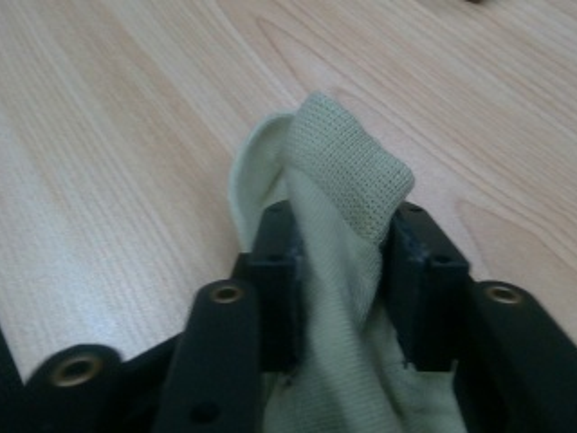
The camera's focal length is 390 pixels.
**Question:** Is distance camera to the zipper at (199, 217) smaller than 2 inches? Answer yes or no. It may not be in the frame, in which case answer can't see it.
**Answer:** can't see it

